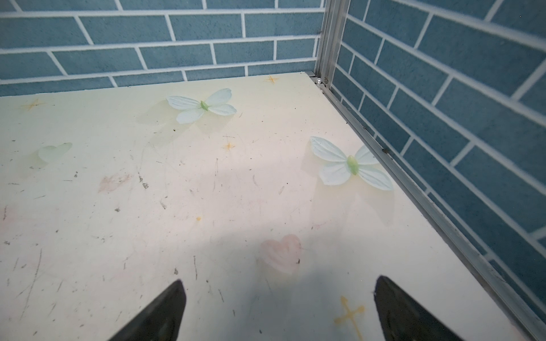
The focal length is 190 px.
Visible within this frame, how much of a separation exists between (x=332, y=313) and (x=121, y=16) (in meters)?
0.47

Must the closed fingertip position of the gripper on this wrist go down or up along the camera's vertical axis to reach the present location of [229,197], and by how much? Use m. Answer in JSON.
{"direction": "up", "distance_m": 0.029}

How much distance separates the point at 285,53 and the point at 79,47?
35.9cm

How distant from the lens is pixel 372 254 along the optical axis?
0.18m

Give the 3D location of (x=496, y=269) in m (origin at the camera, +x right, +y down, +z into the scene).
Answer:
(0.245, 0.096, 0.212)

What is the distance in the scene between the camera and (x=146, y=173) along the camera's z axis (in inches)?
8.74

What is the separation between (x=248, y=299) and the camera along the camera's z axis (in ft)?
0.49

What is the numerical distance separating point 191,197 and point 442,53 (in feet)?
1.11

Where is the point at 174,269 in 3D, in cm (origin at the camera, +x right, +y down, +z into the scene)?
(-8.4, 7.2, 16.0)

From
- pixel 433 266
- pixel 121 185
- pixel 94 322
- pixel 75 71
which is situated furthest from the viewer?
pixel 75 71

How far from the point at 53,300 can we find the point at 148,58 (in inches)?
14.26

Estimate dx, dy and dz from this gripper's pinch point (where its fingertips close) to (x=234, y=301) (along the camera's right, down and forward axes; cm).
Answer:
(-3.2, 3.9, 5.3)

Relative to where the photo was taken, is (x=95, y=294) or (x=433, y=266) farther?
(x=433, y=266)

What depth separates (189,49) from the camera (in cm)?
35.6

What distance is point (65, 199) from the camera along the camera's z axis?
0.20 metres

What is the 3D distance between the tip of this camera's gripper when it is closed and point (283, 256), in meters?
0.08

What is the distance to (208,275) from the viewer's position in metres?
0.16

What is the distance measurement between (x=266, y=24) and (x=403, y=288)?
0.42 metres

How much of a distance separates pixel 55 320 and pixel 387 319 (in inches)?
8.45

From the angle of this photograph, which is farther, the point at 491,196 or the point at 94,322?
the point at 491,196

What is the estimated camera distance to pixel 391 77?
1.019 feet

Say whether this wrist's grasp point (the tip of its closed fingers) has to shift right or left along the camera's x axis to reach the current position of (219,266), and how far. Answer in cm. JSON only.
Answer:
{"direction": "left", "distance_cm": 4.8}

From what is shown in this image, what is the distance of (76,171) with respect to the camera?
220mm

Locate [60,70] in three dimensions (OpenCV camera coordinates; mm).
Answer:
(-375, -174, 335)

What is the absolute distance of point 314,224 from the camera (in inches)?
7.55

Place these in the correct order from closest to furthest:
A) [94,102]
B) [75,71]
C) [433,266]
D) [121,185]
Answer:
[433,266], [121,185], [94,102], [75,71]

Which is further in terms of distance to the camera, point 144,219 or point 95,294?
point 144,219
